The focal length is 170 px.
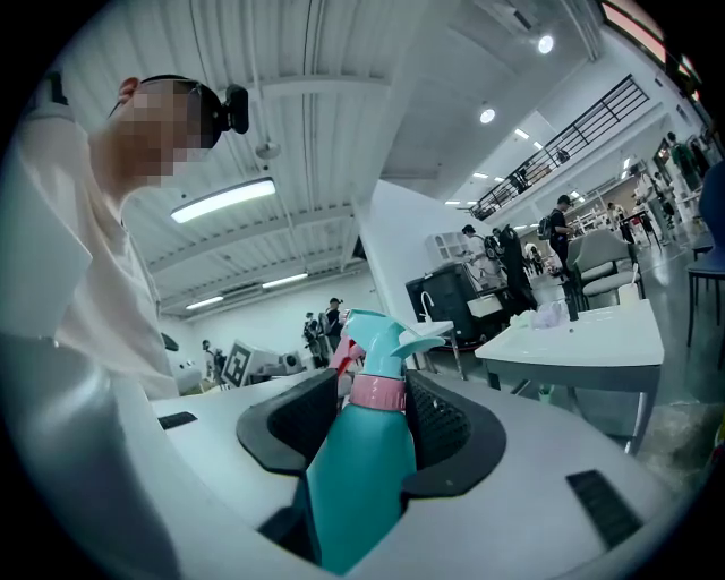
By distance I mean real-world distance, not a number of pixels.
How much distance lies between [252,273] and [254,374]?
4.480m

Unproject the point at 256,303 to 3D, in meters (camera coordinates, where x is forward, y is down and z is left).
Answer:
(4.193, 0.411, 3.112)

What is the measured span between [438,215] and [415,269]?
1.639 m

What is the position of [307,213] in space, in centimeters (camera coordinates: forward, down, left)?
(251.9, -119.0, 99.7)

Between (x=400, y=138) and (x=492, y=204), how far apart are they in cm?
419.2

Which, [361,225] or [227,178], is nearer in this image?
[227,178]

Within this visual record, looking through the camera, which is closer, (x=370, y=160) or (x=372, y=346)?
(x=372, y=346)

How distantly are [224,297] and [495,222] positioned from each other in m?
9.280

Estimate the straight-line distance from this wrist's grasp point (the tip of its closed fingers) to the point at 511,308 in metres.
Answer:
1.582

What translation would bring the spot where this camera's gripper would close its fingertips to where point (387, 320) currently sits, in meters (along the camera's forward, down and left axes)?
(0.007, -0.032, -0.019)

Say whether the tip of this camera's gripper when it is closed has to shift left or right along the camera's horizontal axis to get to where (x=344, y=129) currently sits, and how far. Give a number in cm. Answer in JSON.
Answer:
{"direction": "left", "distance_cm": 24.8}

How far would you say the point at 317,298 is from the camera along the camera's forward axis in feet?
15.012

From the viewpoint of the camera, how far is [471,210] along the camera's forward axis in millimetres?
6226

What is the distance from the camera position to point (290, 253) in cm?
365.4

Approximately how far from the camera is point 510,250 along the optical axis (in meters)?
1.294

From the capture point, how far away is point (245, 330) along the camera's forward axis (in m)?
3.968

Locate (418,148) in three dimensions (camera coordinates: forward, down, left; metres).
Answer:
(4.865, -4.825, -1.676)

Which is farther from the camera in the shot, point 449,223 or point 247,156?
point 449,223

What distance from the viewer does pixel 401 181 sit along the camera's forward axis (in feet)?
19.425

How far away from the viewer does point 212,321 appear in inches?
151.20

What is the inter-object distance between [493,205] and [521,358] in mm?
7361

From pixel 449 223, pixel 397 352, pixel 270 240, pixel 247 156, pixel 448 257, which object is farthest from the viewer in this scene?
pixel 449 223

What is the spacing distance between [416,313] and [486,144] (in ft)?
22.771

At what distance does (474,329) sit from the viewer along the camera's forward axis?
1.688 m

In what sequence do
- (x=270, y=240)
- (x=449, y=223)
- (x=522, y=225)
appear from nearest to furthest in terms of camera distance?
(x=270, y=240) → (x=449, y=223) → (x=522, y=225)

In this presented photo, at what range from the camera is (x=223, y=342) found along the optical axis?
3782 mm

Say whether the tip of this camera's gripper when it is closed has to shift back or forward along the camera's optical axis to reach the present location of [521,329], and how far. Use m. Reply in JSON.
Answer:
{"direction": "forward", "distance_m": 0.586}
